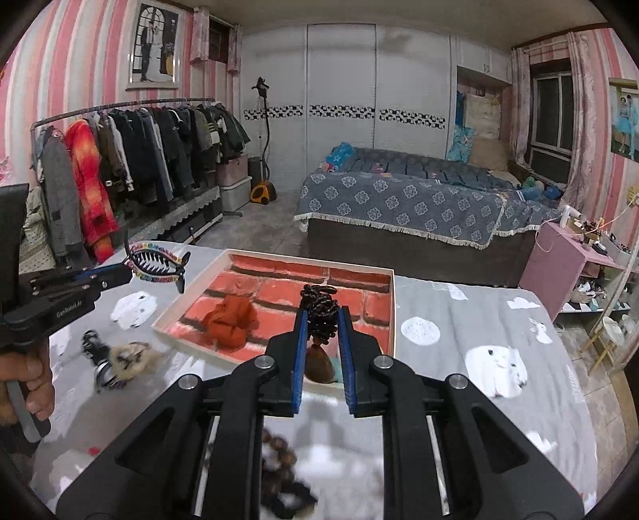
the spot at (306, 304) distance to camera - 12 cm
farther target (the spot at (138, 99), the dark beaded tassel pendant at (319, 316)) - The spot at (138, 99)
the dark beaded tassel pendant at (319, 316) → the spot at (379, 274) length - 33 cm
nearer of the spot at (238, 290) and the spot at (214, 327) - The spot at (214, 327)
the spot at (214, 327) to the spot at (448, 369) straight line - 31 cm
